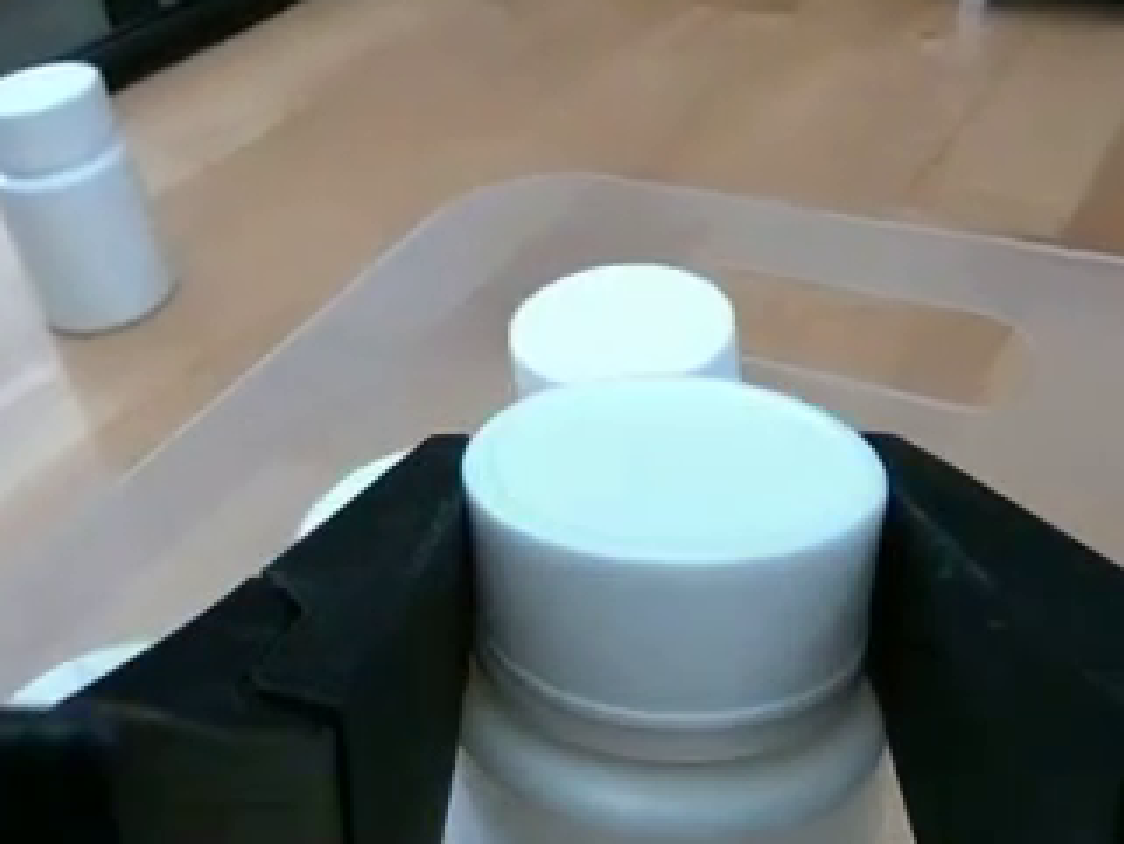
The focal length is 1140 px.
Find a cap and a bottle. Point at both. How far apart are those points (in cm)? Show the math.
Cap: pixel (40, 110), depth ≈ 30.0 cm
Bottle: pixel (64, 180), depth ≈ 30.8 cm
Gap across the image ≈ 1.8 cm
Depth gap = 30.8 − 30.0 = 0.8 cm
Straight-line distance = √(gap across the image² + depth gap²) = √(1.8² + 0.8²) = 2.0 cm
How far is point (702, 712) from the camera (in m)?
0.085
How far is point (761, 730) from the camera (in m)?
0.086
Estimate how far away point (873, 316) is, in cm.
29.9
